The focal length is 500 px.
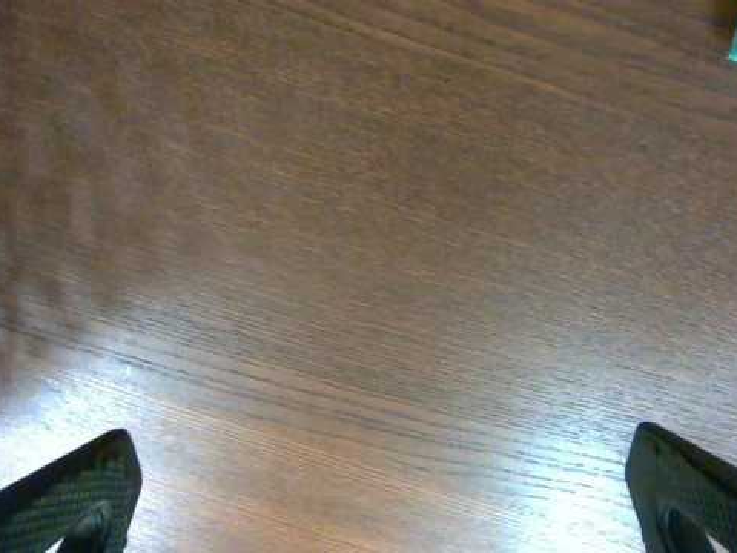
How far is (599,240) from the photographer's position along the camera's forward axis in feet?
0.586

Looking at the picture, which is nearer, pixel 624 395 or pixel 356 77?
pixel 356 77

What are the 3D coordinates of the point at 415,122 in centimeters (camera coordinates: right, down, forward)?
(1.7, -5.4, 17.5)

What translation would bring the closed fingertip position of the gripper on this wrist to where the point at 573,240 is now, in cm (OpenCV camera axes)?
(7.3, -4.7, 8.5)

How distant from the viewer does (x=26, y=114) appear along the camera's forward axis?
198 millimetres

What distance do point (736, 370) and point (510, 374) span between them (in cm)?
8.6

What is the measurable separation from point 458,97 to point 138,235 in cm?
13.9

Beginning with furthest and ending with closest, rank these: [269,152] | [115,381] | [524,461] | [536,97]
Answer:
1. [115,381]
2. [524,461]
3. [269,152]
4. [536,97]

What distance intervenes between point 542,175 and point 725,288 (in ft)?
0.263

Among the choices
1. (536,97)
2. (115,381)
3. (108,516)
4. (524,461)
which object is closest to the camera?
(108,516)

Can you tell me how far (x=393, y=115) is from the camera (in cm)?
17.5

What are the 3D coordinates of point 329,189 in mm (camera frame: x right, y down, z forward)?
(-15, -33, 189)

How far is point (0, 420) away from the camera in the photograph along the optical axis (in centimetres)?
26.3

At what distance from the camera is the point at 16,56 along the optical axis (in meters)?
0.190

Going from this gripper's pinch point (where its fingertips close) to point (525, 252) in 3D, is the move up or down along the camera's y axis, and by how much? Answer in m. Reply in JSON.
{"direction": "up", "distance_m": 0.043}

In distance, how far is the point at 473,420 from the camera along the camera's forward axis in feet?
0.707

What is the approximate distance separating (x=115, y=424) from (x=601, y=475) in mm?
232

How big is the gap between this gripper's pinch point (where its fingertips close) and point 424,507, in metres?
0.164

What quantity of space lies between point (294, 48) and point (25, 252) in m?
0.150

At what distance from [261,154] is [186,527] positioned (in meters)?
0.207

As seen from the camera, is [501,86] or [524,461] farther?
[524,461]

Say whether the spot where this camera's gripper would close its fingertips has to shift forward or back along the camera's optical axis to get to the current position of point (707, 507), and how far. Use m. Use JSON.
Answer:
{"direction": "back", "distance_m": 0.024}

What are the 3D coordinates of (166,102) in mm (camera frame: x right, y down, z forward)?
(-75, -65, 187)

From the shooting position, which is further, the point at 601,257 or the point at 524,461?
the point at 524,461

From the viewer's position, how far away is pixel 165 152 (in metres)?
0.194

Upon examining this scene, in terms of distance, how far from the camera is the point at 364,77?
6.78 inches

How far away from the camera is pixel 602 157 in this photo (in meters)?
0.168
